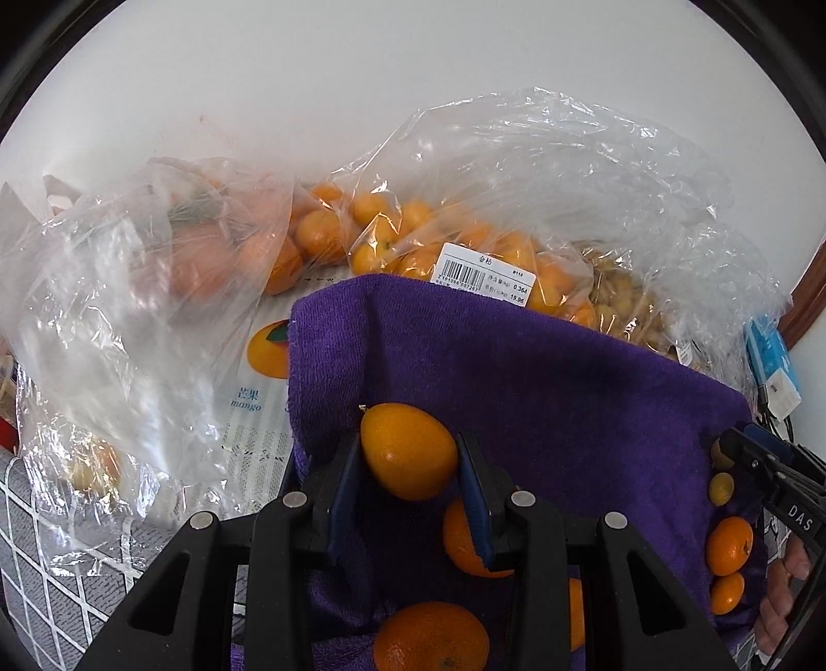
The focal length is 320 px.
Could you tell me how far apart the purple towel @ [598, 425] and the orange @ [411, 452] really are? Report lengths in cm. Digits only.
12.1

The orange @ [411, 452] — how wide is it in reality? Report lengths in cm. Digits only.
3.8

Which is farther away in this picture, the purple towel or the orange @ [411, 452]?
purple towel

